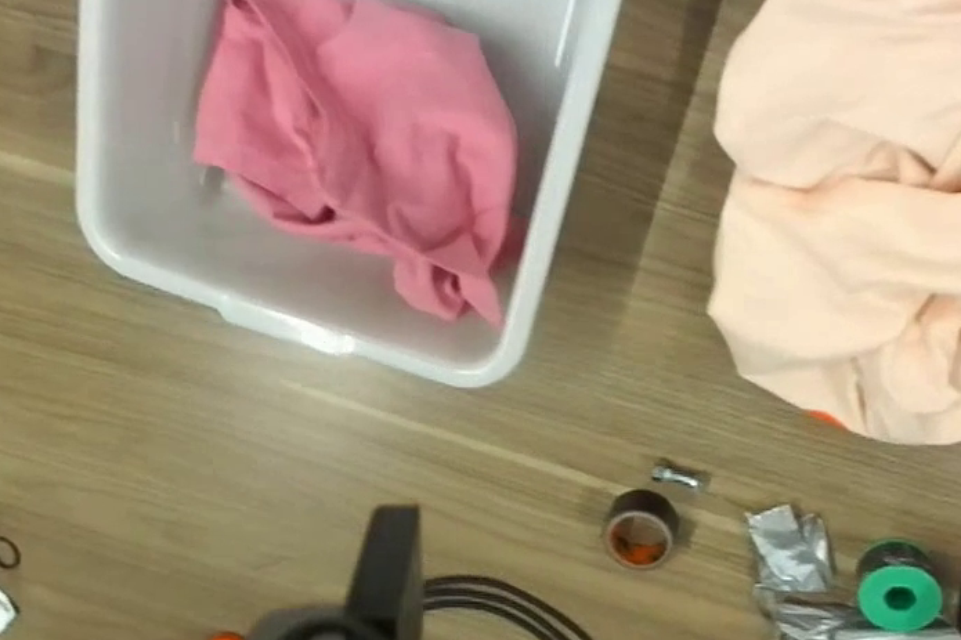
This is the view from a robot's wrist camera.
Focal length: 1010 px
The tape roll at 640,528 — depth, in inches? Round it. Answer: 27 in
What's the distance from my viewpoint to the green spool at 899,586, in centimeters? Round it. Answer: 64 cm
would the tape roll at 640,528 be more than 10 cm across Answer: Nope
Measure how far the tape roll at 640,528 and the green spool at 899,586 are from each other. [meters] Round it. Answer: 0.17 m
